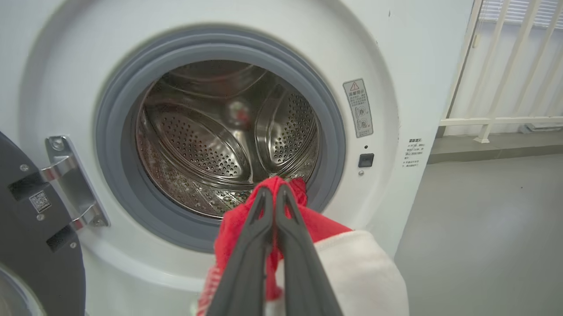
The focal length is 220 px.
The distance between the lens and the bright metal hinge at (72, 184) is twenty-seven centimetres.
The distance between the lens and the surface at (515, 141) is one hundred forty-four centimetres.
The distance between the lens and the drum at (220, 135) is sixty-five centimetres.
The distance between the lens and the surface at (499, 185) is one hundred nine centimetres.
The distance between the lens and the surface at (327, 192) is thirty-four centimetres.
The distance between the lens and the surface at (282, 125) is sixty-five centimetres.
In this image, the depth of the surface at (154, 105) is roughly fifty-eight centimetres.
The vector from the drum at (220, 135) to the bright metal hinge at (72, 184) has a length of forty-one centimetres.
